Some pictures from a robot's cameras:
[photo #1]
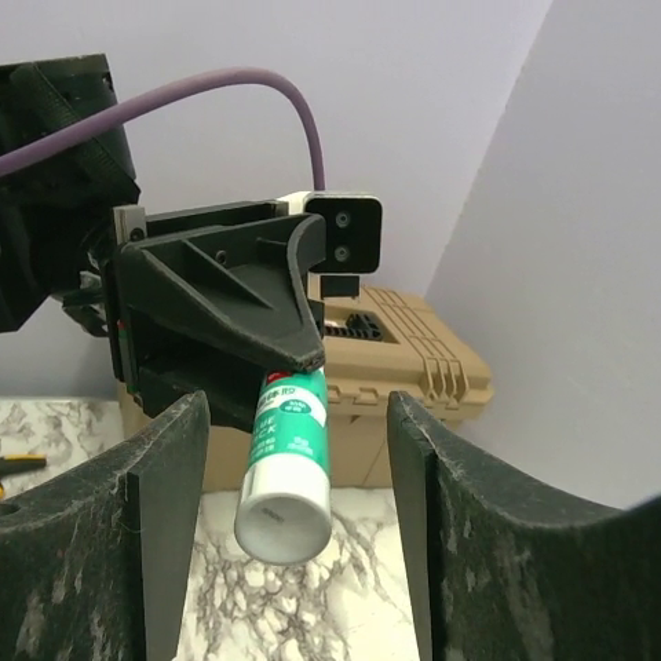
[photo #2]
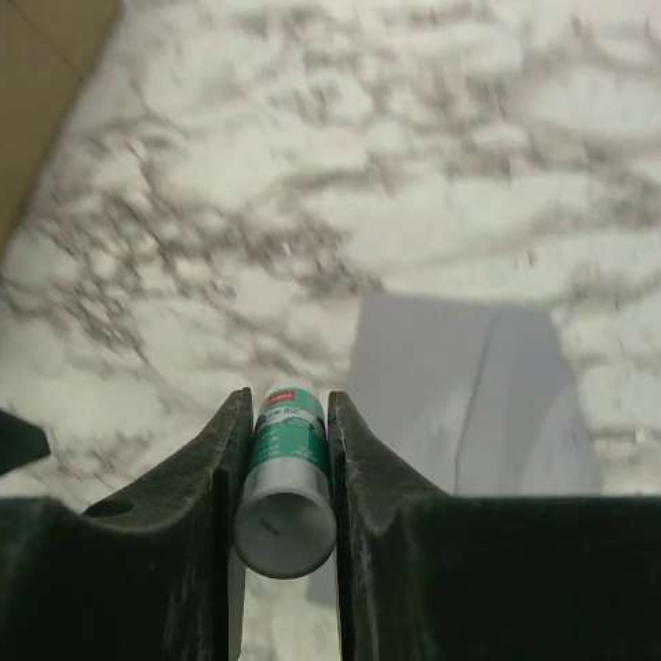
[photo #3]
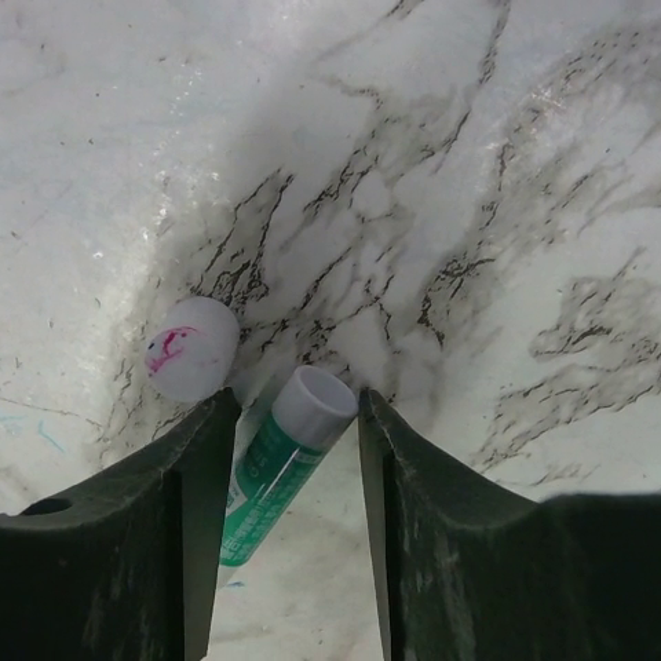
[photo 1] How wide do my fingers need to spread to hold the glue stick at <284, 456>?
The glue stick at <284, 456> is approximately 1.7 centimetres in width.

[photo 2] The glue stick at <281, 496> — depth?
The camera is separated from the glue stick at <281, 496> by 10.1 centimetres.

